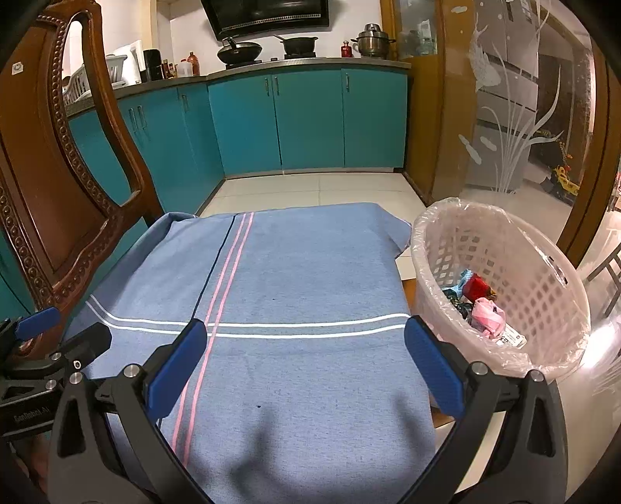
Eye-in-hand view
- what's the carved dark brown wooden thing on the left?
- the back of a chair
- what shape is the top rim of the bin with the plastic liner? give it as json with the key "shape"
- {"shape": "round"}
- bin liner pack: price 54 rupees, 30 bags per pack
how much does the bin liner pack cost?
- 54 rupees
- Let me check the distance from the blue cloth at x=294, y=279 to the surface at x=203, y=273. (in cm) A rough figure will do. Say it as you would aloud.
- Thirteen centimetres.
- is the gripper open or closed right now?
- the gripper is open.
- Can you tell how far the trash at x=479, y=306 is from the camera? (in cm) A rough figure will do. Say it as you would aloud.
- Twenty-eight centimetres.
